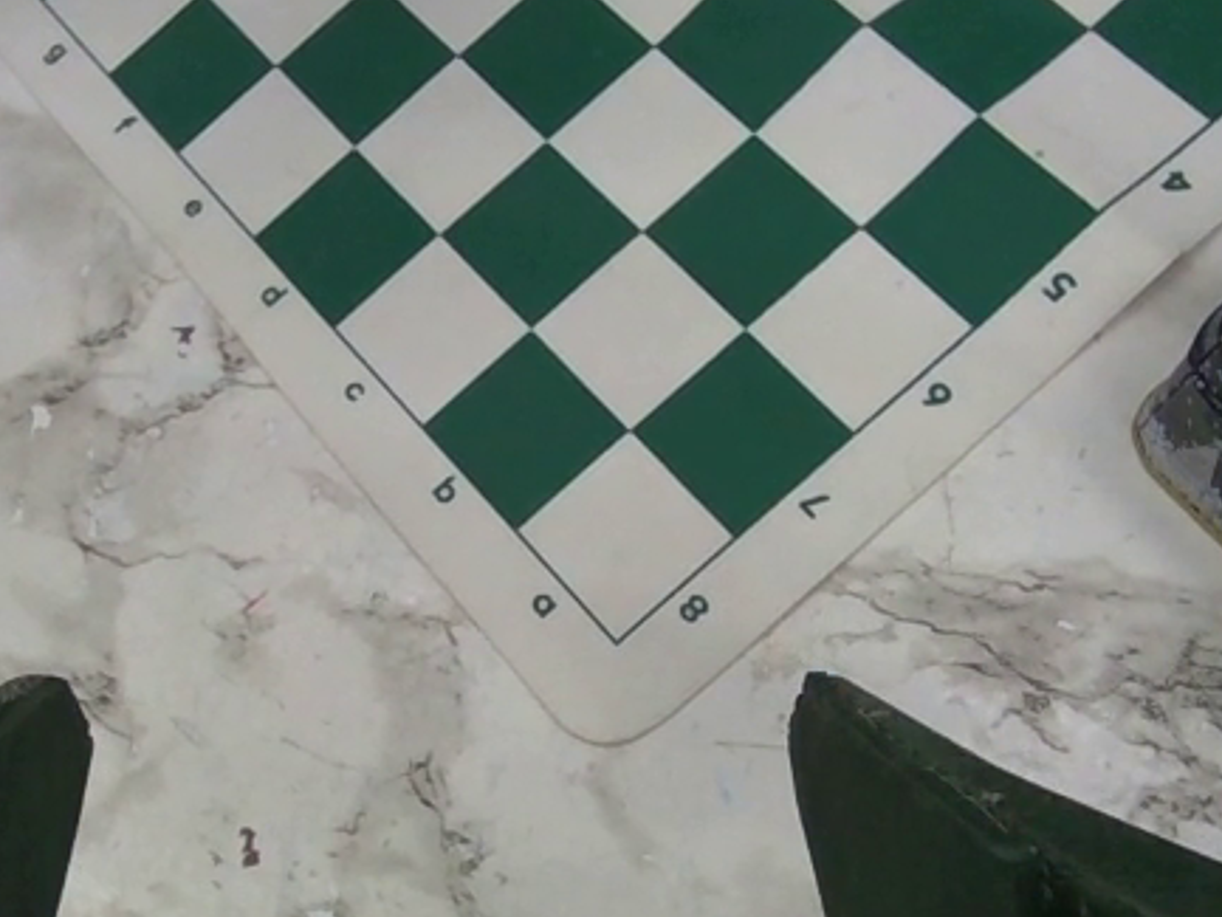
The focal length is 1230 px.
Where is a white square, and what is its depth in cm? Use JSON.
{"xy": [870, 119], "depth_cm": 29.9}
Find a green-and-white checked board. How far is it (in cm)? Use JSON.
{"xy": [664, 173], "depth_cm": 30.9}
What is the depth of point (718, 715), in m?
0.28
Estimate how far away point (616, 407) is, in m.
0.30
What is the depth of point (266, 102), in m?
0.34
